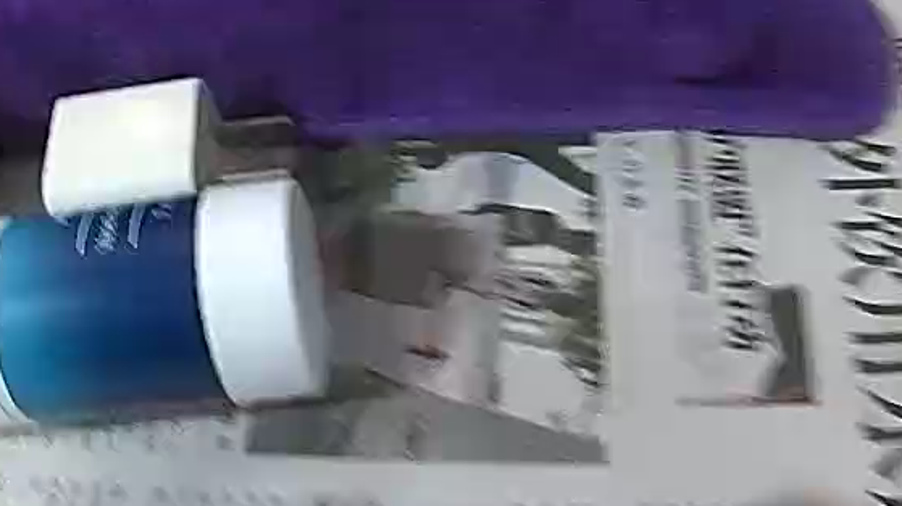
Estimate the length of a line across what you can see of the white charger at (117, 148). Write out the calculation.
Real size ≈ 3.2 cm
Edges: (44, 160), (213, 134)
Size in the image = √((213 - 44)² + (160 - 134)²) = 171 px
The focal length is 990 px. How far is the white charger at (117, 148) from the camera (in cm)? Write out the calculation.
Depth = focal length × real size / size in the image = 990 × 3.2 / 171 = 18.5 cm
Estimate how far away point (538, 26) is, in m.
0.168
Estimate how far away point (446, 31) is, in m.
0.172
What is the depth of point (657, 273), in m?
0.167
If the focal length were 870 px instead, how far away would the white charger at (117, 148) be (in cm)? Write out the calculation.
Depth = focal length × real size / size in the image = 870 × 3.2 / 171 = 16.3 cm
